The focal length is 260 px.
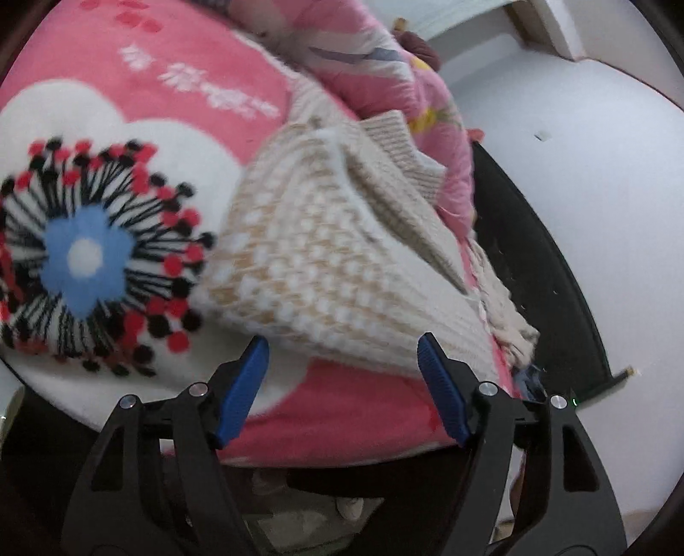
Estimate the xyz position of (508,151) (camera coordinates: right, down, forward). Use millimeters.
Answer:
(1074, -780, 1325)

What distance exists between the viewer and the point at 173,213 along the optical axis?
0.108 m

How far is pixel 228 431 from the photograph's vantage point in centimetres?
6.5

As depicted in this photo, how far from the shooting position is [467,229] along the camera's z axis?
880 mm

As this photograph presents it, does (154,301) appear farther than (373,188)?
No

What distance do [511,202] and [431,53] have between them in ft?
2.811

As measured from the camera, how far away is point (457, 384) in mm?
79

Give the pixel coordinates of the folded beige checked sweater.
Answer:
[324, 252]

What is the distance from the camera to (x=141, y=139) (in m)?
0.100

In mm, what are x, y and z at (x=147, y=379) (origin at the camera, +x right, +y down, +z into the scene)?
(-93, 51, 91)

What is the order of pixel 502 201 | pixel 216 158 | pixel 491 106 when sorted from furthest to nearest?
pixel 491 106
pixel 502 201
pixel 216 158

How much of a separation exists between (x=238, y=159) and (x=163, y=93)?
0.086 meters

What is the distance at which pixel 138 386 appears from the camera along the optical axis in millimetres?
89

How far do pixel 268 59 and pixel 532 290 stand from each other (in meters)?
1.136

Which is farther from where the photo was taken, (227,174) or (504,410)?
(227,174)

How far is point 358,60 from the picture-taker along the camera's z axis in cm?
47.4

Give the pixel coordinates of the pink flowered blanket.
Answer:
[180,51]

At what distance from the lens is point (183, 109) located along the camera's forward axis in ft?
0.443

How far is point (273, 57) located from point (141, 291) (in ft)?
1.768
